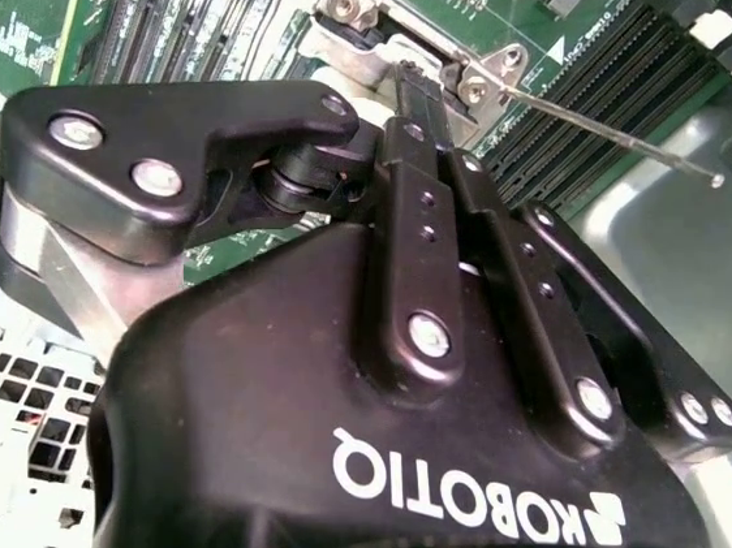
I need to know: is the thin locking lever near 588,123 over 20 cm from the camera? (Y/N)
N

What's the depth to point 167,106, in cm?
7.9 cm

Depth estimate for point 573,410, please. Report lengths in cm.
6.5 cm

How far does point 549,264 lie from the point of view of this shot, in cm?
9.1 cm

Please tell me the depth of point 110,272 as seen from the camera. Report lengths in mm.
68 mm

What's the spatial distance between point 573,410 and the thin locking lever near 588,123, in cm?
8.3 cm

